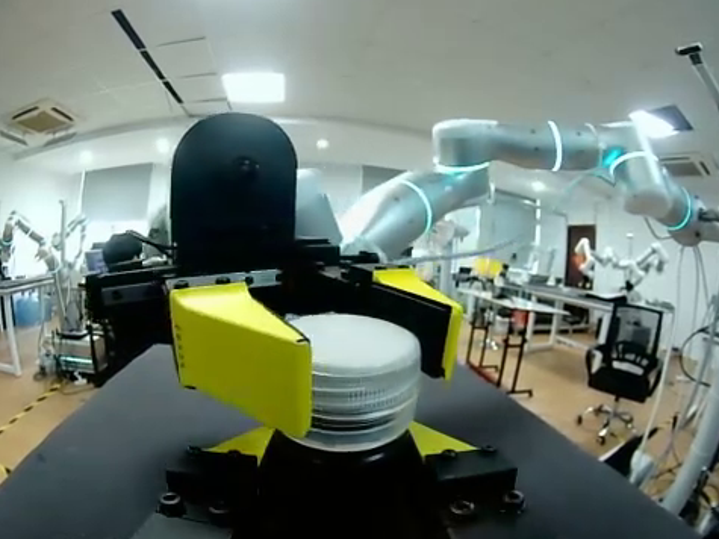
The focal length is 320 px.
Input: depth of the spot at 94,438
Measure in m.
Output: 0.243 m
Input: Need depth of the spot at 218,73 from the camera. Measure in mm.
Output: 2102 mm
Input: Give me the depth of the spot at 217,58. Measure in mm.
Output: 1878 mm
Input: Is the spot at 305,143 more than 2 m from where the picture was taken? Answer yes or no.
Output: yes
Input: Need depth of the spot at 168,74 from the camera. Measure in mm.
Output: 1940 mm
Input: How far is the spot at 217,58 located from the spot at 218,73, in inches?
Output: 9.4 in
